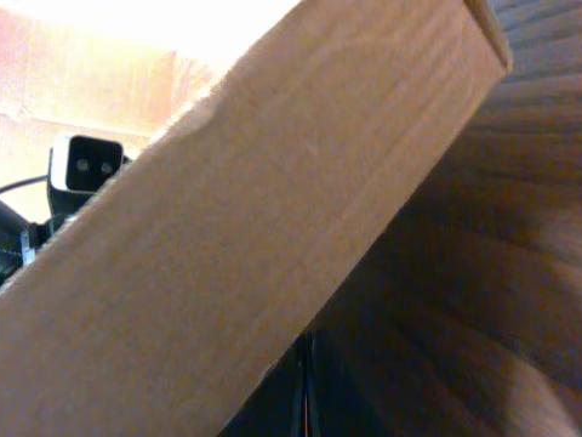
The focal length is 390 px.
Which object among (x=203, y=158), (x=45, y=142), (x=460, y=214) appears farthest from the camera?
(x=45, y=142)

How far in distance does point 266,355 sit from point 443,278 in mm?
63

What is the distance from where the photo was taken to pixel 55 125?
854mm

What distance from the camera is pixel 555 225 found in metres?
0.084

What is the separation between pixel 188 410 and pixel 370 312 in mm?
88

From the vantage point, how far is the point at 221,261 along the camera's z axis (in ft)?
0.225

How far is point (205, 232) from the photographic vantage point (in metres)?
0.067

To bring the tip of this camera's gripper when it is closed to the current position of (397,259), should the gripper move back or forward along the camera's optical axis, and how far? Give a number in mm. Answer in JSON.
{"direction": "forward", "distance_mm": 38}

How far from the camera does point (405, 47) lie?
0.074 meters

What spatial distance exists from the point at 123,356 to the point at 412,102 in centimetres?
7.0

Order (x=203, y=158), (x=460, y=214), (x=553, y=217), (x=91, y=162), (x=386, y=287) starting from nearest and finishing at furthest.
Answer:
(x=203, y=158), (x=553, y=217), (x=460, y=214), (x=386, y=287), (x=91, y=162)

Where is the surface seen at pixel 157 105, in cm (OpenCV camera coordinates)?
(-31.2, -26.5, 92.6)

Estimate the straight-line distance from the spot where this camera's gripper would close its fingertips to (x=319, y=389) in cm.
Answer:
3.2

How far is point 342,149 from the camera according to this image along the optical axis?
0.242 ft

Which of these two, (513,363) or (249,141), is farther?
(513,363)

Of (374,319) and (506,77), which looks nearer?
(506,77)

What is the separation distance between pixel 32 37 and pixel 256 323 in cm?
97.8

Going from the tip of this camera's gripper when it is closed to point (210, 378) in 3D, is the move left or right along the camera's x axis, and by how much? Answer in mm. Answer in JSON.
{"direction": "left", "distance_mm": 17}

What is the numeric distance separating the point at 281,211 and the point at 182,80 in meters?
0.756

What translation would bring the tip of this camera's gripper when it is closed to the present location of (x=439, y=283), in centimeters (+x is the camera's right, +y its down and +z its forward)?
(4.1, -1.5, 2.0)

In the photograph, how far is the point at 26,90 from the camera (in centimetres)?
82.1

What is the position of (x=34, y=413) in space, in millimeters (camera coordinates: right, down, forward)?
(-39, 30, 61)

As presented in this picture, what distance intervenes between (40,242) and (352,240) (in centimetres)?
26.5

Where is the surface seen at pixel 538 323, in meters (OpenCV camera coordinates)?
(0.056, 0.024, 0.086)

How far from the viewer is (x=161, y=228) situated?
2.51 inches

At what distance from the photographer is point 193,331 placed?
2.70 inches

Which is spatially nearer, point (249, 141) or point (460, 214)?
point (249, 141)
